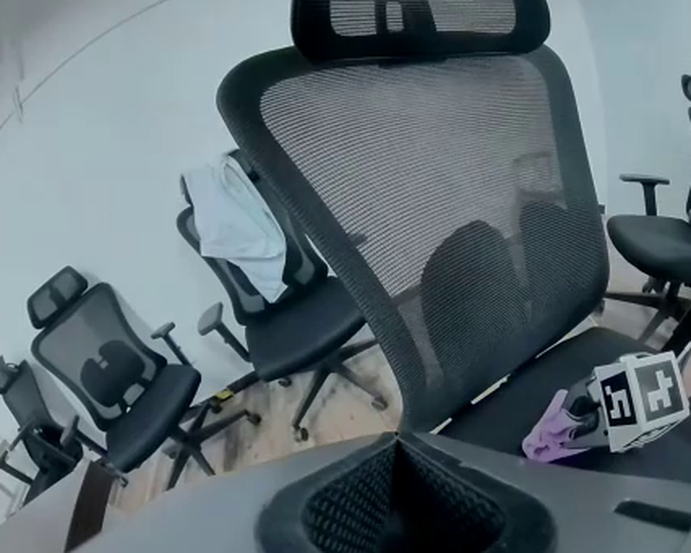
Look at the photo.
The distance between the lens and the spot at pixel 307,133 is 247 mm.
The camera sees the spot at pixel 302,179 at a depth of 246 mm.
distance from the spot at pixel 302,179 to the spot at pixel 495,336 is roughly 300 mm
